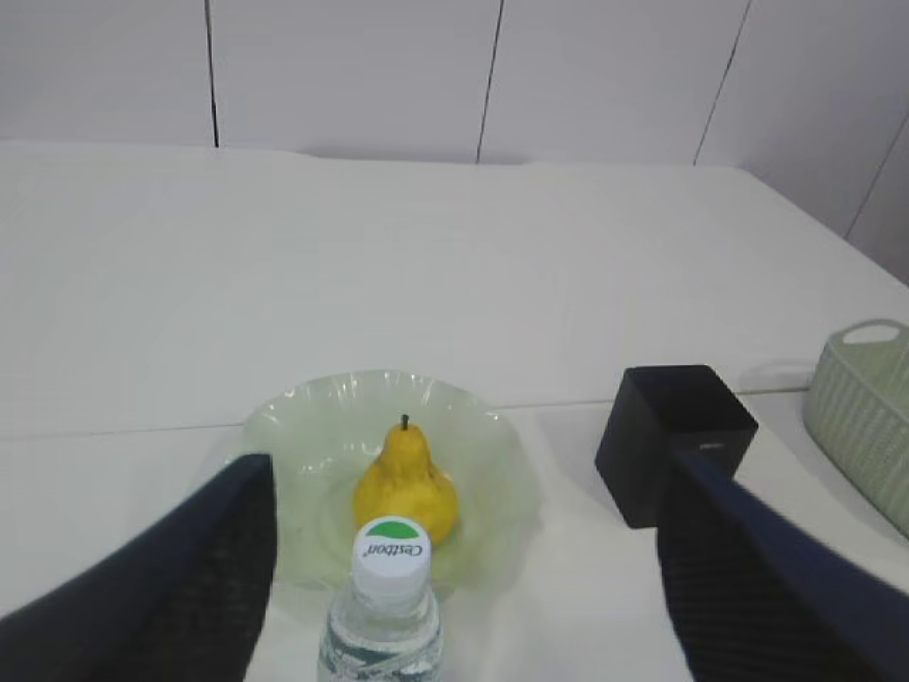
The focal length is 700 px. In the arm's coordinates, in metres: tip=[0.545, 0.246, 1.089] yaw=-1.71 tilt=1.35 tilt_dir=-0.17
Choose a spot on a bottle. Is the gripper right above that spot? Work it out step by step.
Bottle: pixel (384, 628)
Spot straight below the gripper: below the image
Gap right in the image ≈ -0.003 m
Gap up in the image ≈ 0.087 m
Image right, in the arm's axes = (cos(yaw), sin(yaw)) = (cos(-1.71), sin(-1.71)) = (-0.139, -0.990)
Image up, in the arm's axes = (-sin(yaw), cos(yaw)) = (0.990, -0.139)
Move = gap right × image right + gap up × image up = -0.003 × (-0.139, -0.990) + 0.087 × (0.990, -0.139) = (0.087, -0.009) m
Target = tip + move = (0.545, 0.246) + (0.087, -0.009) = (0.632, 0.237) m
Length of the move = √(0.087² + (-0.009)²) = 0.087 m
Lined up (within 0.02 m)? 0.087 ≥ 0.02, so no
